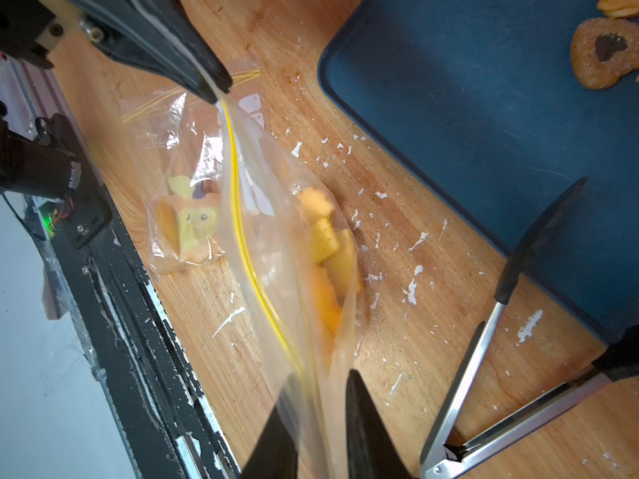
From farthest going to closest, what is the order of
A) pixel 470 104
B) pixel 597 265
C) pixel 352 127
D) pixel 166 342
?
1. pixel 166 342
2. pixel 352 127
3. pixel 470 104
4. pixel 597 265

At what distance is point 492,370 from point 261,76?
1.164ft

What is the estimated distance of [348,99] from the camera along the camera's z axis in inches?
10.63

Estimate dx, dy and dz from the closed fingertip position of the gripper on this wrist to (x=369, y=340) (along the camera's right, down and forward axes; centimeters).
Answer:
(4.4, 3.7, 15.2)

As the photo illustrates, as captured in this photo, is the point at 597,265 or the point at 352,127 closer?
the point at 597,265

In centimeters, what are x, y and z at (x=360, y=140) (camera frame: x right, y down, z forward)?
(4.1, -9.3, 26.6)

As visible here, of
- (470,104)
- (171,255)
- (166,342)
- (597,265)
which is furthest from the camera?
(166,342)

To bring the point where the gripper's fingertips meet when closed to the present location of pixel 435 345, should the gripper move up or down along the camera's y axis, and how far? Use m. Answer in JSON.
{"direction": "down", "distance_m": 0.036}

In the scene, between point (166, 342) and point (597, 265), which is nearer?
point (597, 265)

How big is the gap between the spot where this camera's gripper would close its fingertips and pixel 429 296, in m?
0.168

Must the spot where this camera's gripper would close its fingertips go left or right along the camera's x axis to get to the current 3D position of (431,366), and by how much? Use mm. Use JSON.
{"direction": "right", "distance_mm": 94}

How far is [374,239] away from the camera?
0.833 ft

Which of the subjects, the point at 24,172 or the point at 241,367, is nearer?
the point at 241,367

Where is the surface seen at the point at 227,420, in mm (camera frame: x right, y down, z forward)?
(-95, 175, 285)

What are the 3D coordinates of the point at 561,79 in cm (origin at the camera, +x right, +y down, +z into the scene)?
(19.8, -12.2, 21.3)

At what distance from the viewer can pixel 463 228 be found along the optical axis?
23.1cm

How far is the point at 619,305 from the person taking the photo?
0.193m

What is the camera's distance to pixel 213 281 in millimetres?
306

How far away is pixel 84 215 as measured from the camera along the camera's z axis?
0.368m

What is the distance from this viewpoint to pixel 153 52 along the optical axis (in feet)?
0.330

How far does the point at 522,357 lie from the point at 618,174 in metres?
0.148

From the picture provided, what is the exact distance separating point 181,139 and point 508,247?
36.6 cm

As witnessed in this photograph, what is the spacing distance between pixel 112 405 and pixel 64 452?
0.320 ft

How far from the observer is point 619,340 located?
0.192 meters

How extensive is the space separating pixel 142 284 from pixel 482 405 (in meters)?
0.378

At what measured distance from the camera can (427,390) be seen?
230mm

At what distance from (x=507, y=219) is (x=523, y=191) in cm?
2.4
